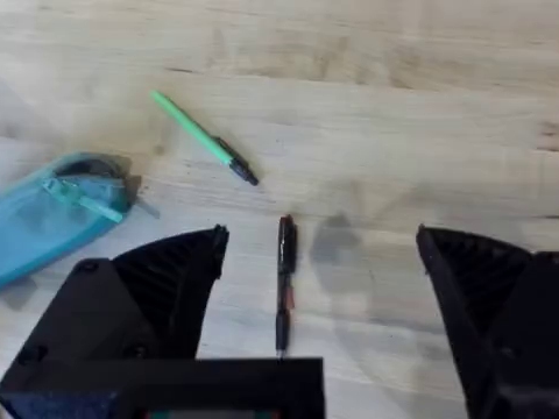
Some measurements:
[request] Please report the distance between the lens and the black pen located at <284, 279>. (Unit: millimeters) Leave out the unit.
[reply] 415
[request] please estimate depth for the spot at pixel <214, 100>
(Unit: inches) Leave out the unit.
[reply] 17
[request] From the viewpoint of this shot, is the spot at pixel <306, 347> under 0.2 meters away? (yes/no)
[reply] no
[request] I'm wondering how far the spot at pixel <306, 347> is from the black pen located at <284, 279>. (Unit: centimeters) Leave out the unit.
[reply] 7
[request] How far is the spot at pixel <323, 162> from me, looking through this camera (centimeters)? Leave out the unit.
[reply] 41
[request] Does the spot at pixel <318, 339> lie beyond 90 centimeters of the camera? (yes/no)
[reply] no
